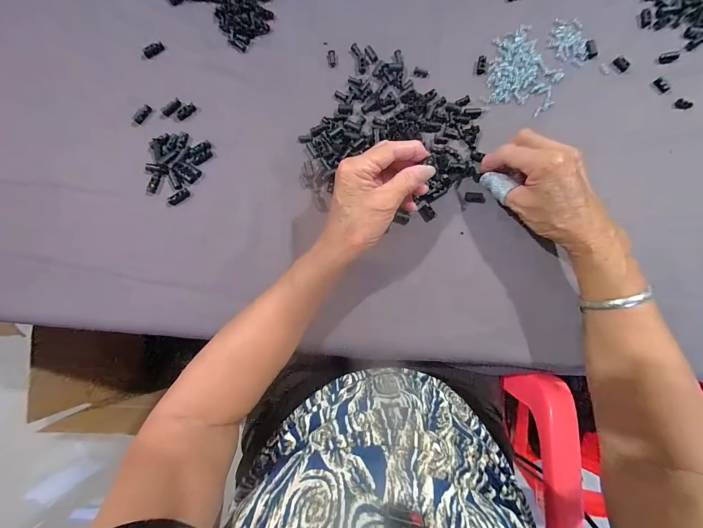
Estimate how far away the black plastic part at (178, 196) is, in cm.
34.9
